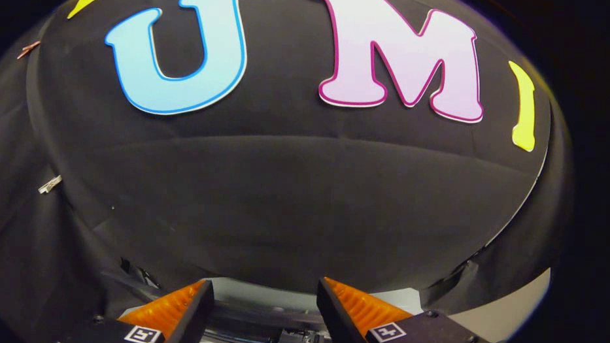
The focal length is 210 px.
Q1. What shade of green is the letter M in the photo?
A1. The letter M is not green; it is pale pink or lilac with a darker pink outline.

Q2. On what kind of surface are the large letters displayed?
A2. The letters are displayed on a black fabric surface.

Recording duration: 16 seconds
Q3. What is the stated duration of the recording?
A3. 16 seconds

Q4. How far from the camera would you say point (282,111) is?
A4. 34.8 centimetres

Q5. Judge whether point (368,208) lies more than 90 centimetres away from the camera.
A5. no

Q6. Report the depth value at the black cloth wall at (261,202).
A6. 44.7 centimetres

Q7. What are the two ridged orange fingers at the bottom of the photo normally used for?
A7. Gripping and holding objects.

